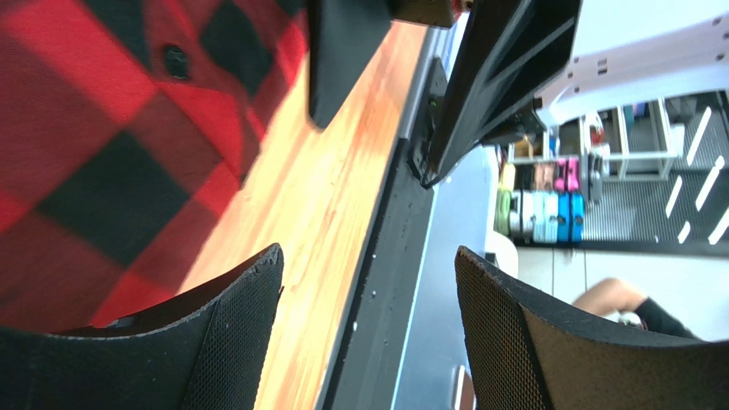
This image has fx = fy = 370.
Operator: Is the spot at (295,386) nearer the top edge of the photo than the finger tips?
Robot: no
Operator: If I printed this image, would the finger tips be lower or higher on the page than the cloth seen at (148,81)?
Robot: lower
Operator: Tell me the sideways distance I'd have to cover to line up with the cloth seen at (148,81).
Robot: left by 9.2 centimetres
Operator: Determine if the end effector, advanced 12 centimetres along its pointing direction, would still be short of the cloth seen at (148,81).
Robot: no
